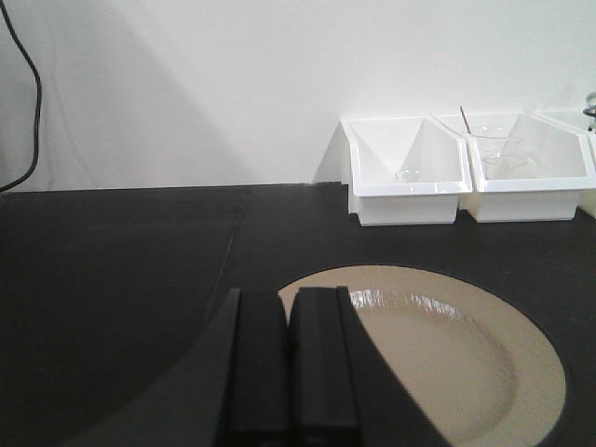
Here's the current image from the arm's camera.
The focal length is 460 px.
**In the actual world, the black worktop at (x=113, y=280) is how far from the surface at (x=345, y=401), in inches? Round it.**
20 in

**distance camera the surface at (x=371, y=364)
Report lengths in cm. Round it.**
9 cm

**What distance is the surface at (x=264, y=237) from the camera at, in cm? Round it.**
63 cm

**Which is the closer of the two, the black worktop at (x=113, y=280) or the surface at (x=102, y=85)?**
the black worktop at (x=113, y=280)

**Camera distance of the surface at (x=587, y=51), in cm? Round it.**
76 cm

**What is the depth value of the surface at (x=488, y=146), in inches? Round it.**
31 in

